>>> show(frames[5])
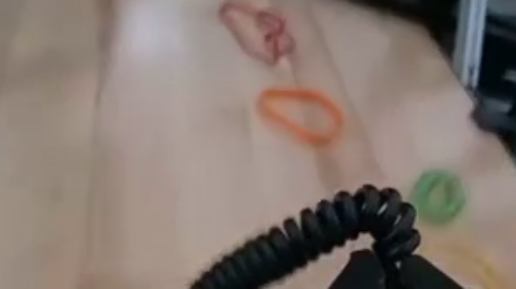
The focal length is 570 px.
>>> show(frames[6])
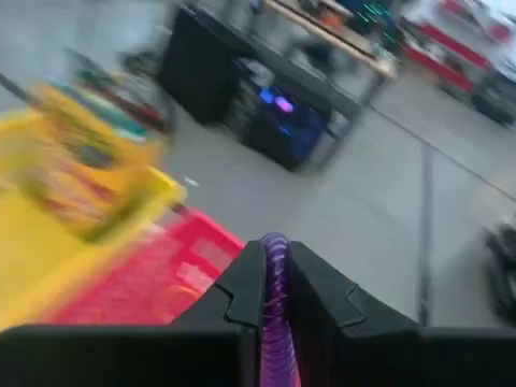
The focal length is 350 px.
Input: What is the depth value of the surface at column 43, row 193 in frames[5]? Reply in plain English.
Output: About 27.3cm from the camera.
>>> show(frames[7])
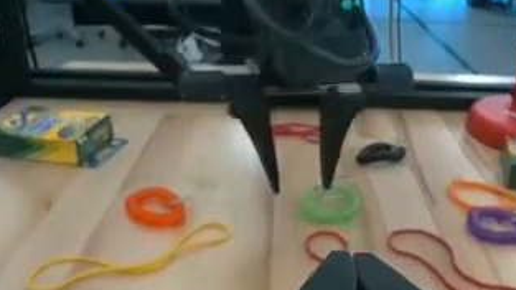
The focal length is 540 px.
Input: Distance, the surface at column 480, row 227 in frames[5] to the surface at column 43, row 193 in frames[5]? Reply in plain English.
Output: Just about 27.0cm.
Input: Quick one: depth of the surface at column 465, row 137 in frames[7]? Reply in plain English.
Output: The surface at column 465, row 137 in frames[7] sits about 60.9cm away.
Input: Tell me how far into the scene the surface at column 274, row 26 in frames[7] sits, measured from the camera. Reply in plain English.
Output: Maybe 34.6cm.
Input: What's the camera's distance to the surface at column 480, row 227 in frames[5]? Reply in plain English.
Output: About 36.9cm from the camera.
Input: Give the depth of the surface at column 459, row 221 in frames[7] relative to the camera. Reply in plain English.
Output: 43.6cm or so.
